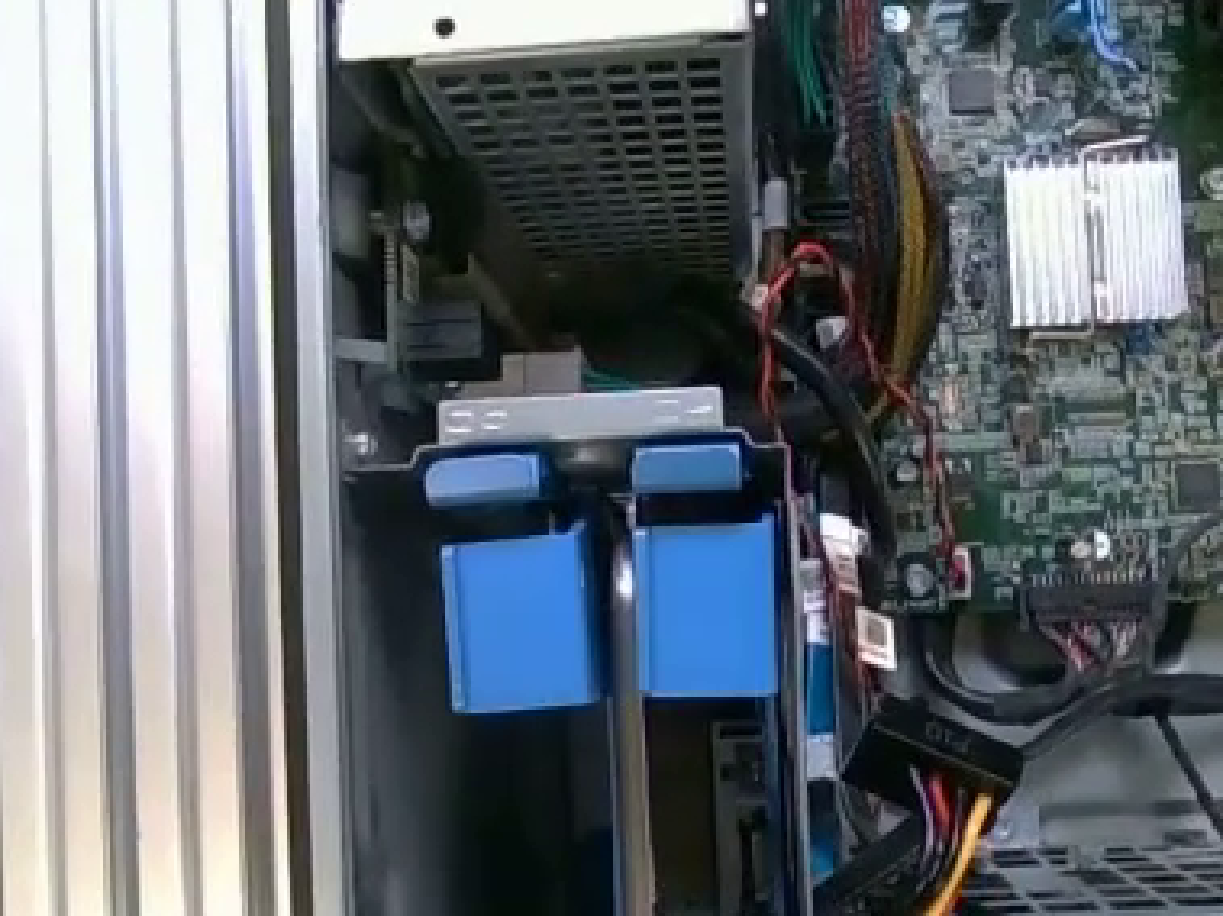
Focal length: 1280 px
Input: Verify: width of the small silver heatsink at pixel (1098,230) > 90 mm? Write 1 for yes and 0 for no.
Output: 0
